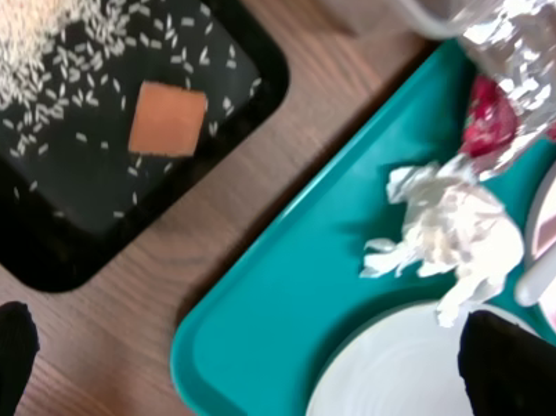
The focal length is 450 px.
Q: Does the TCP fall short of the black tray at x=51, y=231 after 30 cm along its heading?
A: no
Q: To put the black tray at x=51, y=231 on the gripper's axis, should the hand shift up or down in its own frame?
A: down
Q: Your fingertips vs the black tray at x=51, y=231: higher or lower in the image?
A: lower
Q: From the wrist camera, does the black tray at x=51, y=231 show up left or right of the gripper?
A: left
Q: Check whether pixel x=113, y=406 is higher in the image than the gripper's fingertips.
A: no
